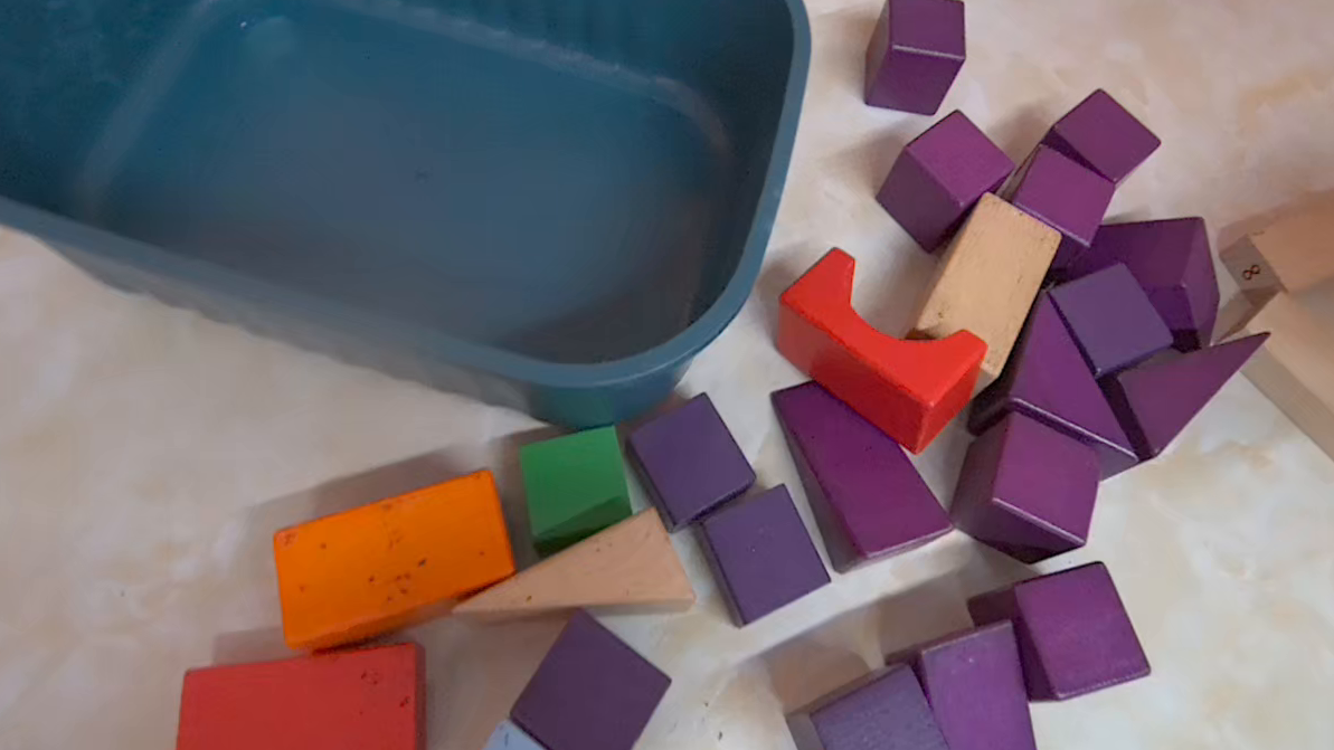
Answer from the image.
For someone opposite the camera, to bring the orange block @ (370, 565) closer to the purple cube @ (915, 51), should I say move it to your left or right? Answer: left
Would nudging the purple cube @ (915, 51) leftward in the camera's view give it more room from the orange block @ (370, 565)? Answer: no
